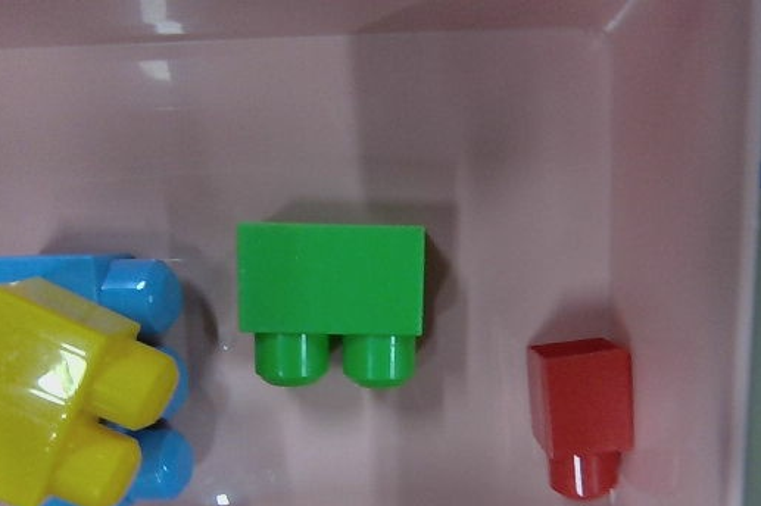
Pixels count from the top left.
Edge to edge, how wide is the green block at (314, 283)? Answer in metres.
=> Roughly 0.064 metres.
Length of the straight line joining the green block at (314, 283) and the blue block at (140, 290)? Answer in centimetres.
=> It's about 6.3 centimetres.
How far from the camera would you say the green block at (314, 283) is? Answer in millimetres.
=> Roughly 238 millimetres from the viewpoint.
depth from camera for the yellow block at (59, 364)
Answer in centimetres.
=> 21.7 centimetres.
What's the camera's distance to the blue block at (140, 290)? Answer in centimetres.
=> It's 24.3 centimetres away.
